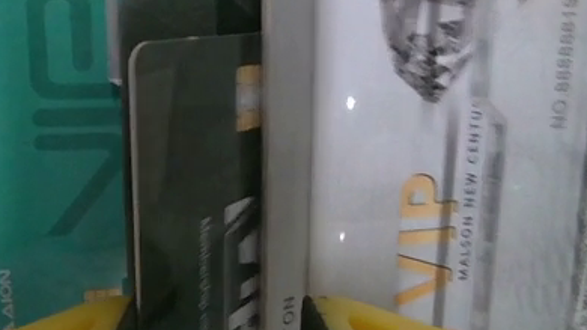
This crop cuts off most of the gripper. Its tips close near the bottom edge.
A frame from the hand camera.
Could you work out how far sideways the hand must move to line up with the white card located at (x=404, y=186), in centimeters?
Right: 3.3 centimeters.
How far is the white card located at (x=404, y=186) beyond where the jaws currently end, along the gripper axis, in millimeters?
20 millimeters.
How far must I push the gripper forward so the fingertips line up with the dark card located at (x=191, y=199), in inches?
0.3 inches.
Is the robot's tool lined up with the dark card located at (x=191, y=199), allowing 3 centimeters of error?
Yes.
